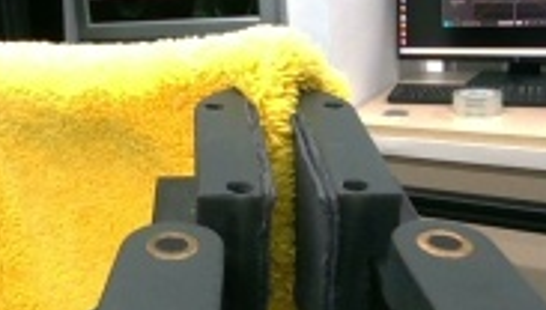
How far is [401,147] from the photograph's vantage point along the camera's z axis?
55.15 inches

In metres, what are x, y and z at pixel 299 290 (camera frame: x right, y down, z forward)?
(0.003, 0.018, 0.091)

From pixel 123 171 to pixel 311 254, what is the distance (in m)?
0.074

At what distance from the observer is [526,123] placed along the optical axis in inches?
54.38

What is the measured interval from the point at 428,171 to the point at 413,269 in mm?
1376

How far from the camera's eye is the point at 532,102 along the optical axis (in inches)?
59.87

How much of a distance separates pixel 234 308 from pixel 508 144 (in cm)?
131.4

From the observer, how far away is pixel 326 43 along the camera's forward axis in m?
1.436

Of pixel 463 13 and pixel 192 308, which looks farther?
pixel 463 13

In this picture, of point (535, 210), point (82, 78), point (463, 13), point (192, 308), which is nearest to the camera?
point (192, 308)

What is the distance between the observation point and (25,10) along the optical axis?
1.496m

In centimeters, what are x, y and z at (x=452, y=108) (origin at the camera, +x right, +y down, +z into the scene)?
(40.9, -11.0, 154.1)

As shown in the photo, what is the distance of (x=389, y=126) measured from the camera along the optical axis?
1446mm

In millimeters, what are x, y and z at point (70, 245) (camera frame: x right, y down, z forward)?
(-52, 23, 164)

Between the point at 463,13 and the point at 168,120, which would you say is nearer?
the point at 168,120

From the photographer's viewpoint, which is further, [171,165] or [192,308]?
[171,165]

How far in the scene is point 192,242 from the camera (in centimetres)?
7.0

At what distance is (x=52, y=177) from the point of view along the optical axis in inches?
6.34

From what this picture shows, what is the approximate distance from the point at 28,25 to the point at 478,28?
1138 mm

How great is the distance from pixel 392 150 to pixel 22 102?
1.297 m

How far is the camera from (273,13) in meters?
1.460

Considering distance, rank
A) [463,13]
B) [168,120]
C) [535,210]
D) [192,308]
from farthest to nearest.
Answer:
[463,13]
[535,210]
[168,120]
[192,308]

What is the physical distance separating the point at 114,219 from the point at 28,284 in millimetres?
36
